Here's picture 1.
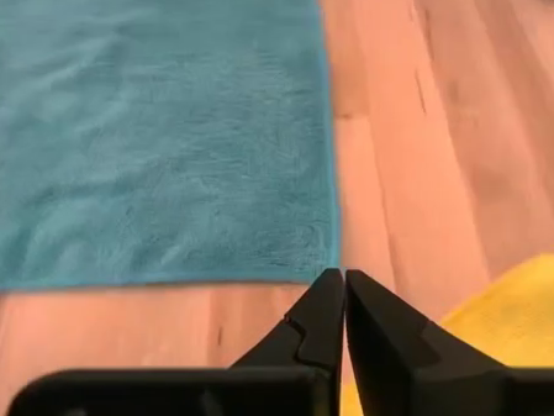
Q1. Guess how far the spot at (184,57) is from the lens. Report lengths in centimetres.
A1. 27.1 cm

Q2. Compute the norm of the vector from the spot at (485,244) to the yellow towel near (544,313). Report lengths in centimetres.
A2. 4.1 cm

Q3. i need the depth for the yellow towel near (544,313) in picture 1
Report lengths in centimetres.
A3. 16.4 cm

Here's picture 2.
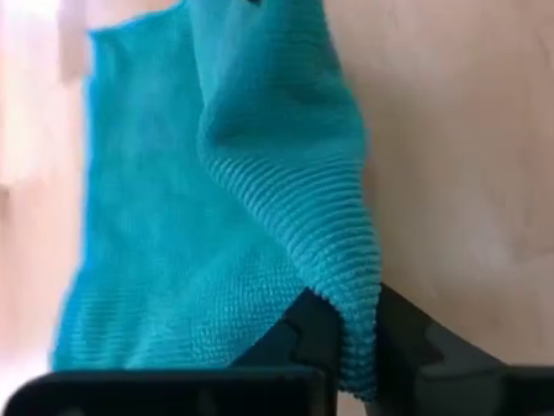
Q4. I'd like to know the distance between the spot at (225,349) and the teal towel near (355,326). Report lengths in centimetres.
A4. 5.7 cm

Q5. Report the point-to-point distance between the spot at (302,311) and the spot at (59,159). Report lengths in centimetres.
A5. 17.3 cm

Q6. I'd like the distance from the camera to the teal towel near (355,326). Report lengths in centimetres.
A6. 7.6 cm

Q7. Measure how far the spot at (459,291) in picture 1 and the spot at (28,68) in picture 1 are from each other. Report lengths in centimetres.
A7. 29.8 cm

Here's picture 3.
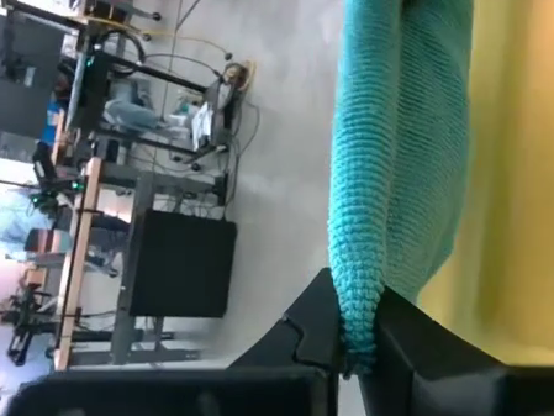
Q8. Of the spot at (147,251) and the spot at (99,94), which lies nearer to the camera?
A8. The spot at (147,251)

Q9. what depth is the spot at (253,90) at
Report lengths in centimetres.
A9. 260.5 cm

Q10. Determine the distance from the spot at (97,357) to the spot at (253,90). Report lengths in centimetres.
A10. 186.5 cm

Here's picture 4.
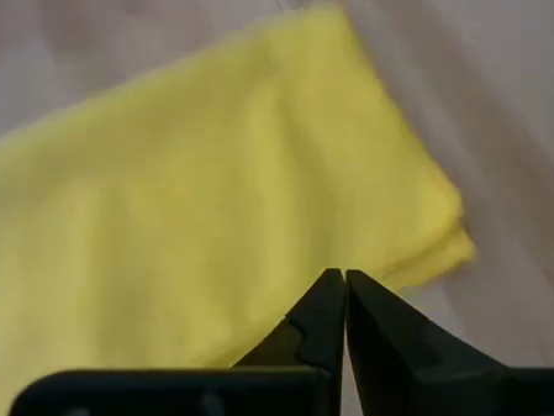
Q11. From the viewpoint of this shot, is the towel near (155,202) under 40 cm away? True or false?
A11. True

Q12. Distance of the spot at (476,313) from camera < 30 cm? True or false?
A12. True

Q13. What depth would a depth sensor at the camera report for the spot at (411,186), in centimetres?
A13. 18.5 cm

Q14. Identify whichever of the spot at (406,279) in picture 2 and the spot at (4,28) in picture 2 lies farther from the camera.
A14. The spot at (4,28) in picture 2

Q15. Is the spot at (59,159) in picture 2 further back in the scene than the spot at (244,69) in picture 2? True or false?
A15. True

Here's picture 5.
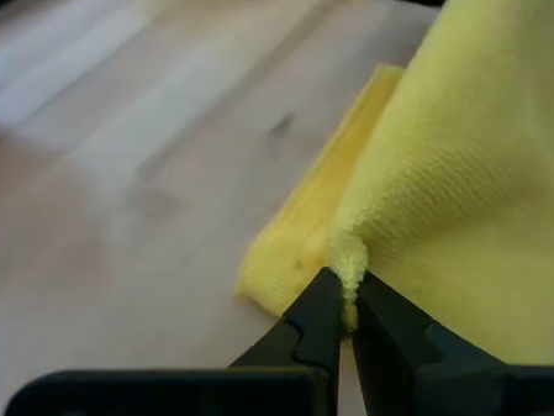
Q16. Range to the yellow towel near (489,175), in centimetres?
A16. 10.4 cm

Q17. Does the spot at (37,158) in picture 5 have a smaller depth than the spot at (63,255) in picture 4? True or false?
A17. False

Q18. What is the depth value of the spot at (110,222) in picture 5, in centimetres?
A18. 19.9 cm

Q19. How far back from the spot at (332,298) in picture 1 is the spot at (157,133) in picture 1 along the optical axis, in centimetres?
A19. 15.6 cm

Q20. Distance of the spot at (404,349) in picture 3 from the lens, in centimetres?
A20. 6.1 cm

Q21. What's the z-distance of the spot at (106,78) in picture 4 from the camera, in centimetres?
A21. 22.3 cm

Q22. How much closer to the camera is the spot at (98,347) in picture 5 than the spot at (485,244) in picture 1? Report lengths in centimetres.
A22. 2.7 cm

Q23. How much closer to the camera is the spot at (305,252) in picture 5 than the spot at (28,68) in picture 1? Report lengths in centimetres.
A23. 12.4 cm

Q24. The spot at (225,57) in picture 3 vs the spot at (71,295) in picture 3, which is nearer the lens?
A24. The spot at (71,295) in picture 3

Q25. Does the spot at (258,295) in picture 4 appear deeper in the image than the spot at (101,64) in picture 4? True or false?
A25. False

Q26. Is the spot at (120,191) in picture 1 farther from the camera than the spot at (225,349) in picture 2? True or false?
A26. True

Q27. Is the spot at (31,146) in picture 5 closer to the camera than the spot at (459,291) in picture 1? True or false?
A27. False

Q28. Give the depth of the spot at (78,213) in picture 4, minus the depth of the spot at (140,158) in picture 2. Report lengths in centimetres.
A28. 2.9 cm

